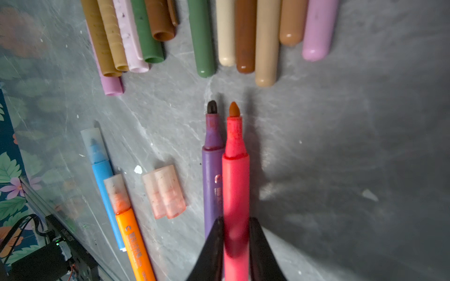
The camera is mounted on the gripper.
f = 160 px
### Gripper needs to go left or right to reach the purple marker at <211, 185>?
Hmm, left.

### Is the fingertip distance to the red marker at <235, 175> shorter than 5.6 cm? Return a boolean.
true

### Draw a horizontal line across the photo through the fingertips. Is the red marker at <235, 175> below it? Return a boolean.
False.

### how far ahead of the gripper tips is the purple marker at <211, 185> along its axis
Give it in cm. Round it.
Approximately 1 cm.

